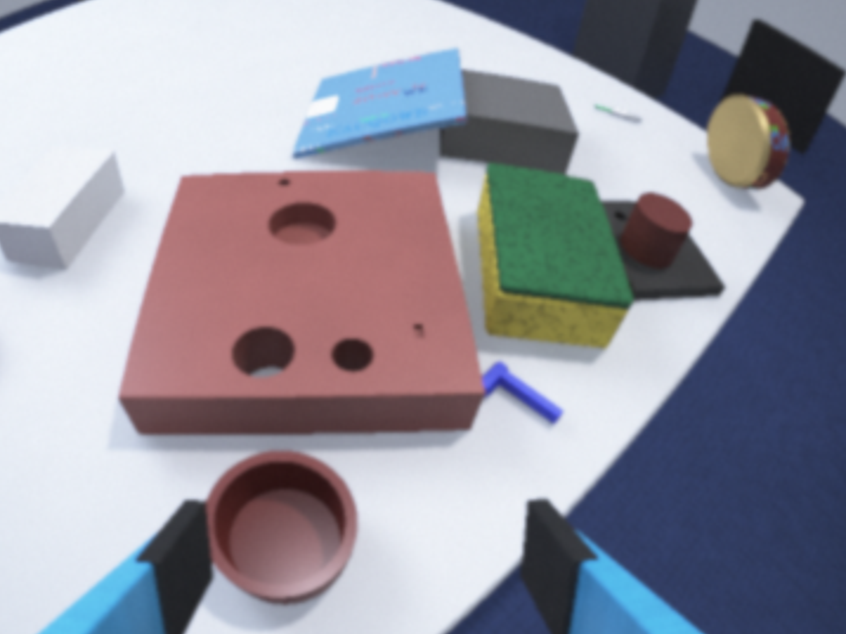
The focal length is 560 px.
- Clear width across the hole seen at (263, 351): 3 cm
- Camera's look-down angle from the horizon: 48 degrees
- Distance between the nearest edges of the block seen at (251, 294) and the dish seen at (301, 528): 2 cm
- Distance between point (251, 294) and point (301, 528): 11 cm
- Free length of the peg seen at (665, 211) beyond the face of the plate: 3 cm
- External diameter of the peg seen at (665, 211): 4 cm
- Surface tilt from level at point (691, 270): 0 degrees
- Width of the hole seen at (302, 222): 4 cm
